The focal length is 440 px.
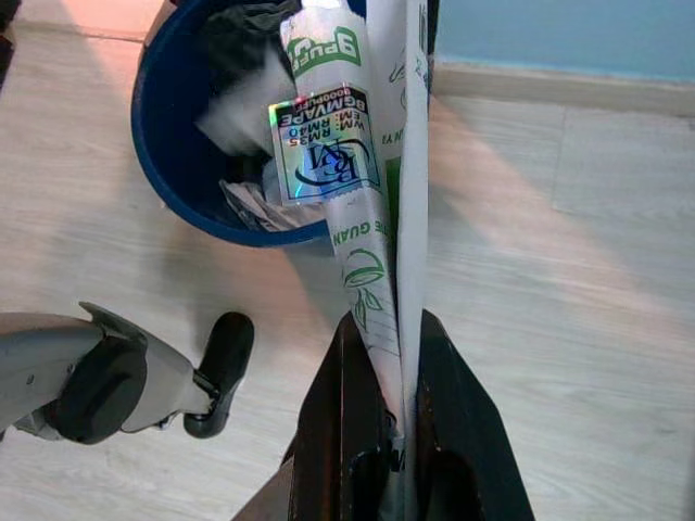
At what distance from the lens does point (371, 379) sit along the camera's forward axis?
0.225 ft

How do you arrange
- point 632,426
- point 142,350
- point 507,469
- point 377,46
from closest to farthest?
1. point 507,469
2. point 377,46
3. point 142,350
4. point 632,426

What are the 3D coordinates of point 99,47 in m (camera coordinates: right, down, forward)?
(-0.467, -0.386, 0.826)

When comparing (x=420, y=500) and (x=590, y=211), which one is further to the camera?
(x=590, y=211)

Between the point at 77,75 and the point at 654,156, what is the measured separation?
3.248 feet

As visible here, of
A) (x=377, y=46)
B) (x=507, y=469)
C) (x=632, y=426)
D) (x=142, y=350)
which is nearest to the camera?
(x=507, y=469)

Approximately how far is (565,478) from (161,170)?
649 mm

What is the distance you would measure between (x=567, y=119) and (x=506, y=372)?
0.390 m

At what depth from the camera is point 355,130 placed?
0.093 m

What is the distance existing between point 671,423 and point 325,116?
718mm

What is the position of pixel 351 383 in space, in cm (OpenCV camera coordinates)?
(0.0, 2.0, 6.8)

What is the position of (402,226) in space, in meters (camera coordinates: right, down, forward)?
(0.008, -0.004, 0.069)

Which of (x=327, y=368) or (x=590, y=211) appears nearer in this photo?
(x=327, y=368)

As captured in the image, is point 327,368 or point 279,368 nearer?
point 327,368

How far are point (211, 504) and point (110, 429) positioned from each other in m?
0.378

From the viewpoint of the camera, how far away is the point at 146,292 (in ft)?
2.315

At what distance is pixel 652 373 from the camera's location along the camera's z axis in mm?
609

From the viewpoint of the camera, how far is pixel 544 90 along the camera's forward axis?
26.55 inches

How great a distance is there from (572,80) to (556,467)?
558 millimetres

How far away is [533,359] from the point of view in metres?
0.624

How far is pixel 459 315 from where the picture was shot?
25.36 inches

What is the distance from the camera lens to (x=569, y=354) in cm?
62.1

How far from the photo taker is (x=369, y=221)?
0.076 meters
